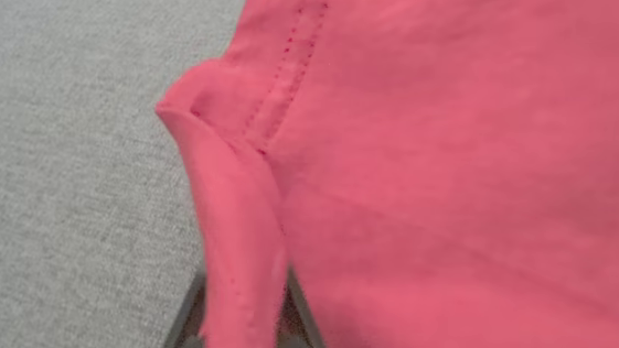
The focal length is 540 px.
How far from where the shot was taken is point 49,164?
0.553 ft

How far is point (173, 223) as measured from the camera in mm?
151

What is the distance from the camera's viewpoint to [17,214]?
155 millimetres

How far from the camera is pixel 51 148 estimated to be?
174 mm

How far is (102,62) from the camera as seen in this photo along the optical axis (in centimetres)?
20.5

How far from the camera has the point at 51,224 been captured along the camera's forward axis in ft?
0.50

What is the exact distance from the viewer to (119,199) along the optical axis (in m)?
0.16

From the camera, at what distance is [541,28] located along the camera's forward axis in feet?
0.46

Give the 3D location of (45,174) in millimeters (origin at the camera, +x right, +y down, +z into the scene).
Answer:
(-84, 0, 165)

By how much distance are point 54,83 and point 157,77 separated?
4.0 centimetres

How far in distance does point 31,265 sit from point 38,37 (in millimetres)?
118

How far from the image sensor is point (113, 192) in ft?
0.53

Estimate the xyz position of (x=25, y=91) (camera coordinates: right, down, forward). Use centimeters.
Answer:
(-10.5, -3.1, 19.4)

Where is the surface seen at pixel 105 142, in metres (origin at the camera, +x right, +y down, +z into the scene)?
(-0.067, -0.011, 0.174)

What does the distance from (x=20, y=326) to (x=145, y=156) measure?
0.209 feet
